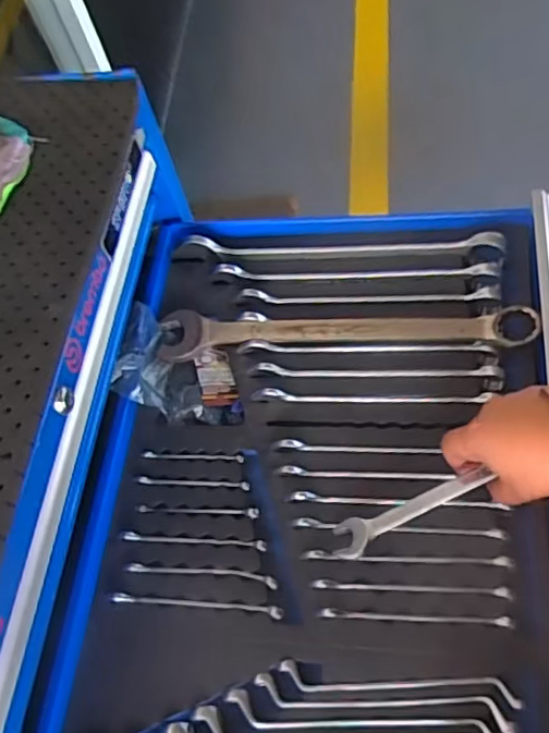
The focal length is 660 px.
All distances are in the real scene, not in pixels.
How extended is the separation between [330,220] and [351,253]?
45 mm

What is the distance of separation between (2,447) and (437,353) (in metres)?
0.383

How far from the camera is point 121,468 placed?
2.009 feet

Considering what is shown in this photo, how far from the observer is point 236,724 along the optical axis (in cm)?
47.6

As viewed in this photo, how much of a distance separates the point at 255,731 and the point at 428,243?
0.486m

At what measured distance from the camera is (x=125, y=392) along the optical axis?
0.638 m

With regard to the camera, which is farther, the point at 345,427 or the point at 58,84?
the point at 58,84

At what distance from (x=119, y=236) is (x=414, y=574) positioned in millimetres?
386

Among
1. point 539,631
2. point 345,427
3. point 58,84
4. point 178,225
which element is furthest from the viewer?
point 178,225

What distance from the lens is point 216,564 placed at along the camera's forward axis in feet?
1.804

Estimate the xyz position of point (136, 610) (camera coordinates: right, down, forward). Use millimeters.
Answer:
(-114, 204, 533)

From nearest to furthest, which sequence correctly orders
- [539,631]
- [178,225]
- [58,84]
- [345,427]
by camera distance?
[539,631]
[345,427]
[58,84]
[178,225]

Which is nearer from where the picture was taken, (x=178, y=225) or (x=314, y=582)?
(x=314, y=582)

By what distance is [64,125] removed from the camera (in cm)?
63.7

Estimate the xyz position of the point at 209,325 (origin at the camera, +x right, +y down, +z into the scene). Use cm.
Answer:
(-6.4, -3.9, 68.1)

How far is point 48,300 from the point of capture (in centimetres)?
52.2

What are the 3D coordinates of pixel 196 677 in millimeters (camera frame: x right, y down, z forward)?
(-62, 250, 505)

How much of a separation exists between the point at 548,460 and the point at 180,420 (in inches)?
13.36

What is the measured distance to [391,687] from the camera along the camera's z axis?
47.2 centimetres

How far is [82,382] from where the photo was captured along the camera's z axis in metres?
0.528

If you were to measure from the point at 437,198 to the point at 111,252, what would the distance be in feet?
5.914

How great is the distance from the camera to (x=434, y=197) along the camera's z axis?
7.218 ft
